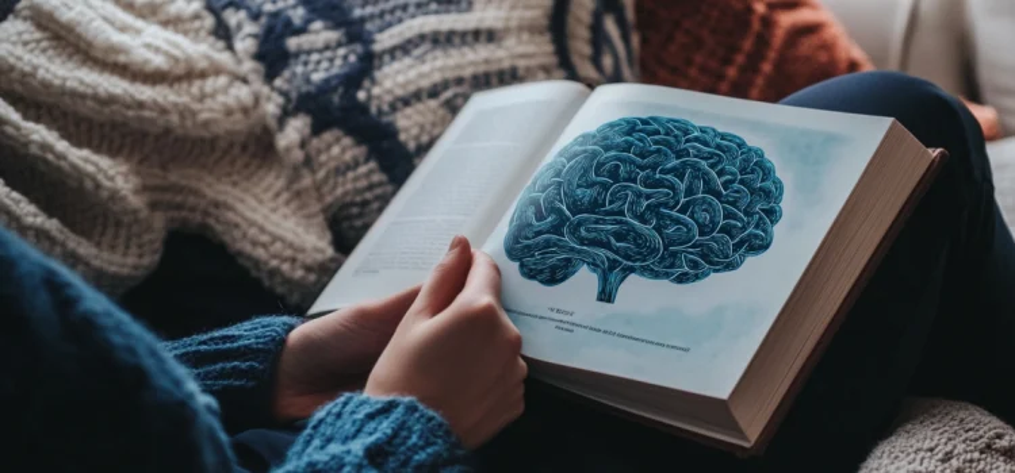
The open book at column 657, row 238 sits 104.3 centimeters from the camera.
